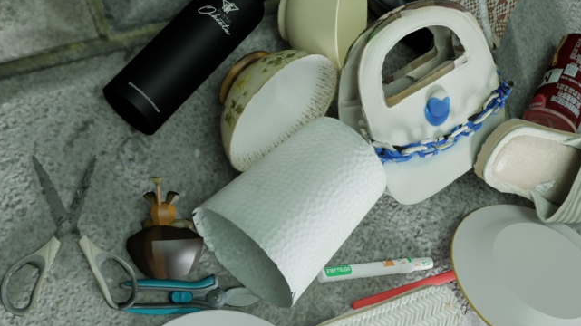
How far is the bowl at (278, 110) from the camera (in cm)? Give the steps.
Edge pixels: (222, 142), (333, 63)
Physical size across the view ≈ 13.7 cm
Size in the image = √((333 - 222)² + (142 - 63)²) = 136 px
Focal length ≈ 830 px
Distance = focal length · physical size / size in the image = 830 · 13.7 / 136 = 83.6 cm
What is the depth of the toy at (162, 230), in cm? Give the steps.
Edge pixels: (159, 177), (159, 279)
Physical size across the view ≈ 9.9 cm
Size in the image = 279 - 177 = 102 px
Distance = focal length · physical size / size in the image = 830 · 9.9 / 102 = 80.6 cm
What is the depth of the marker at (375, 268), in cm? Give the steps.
Edge pixels: (317, 275), (434, 263)
Physical size across the view ≈ 13.4 cm
Size in the image = √((434 - 317)² + (275 - 263)²) = 118 px
Distance = focal length · physical size / size in the image = 830 · 13.4 / 118 = 94.3 cm
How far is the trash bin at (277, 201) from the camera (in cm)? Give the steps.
Edge pixels: (362, 137), (228, 271)
Physical size across the view ≈ 19.1 cm
Size in the image = √((362 - 228)² + (271 - 137)²) = 190 px
Distance = focal length · physical size / size in the image = 830 · 19.1 / 190 = 83.4 cm
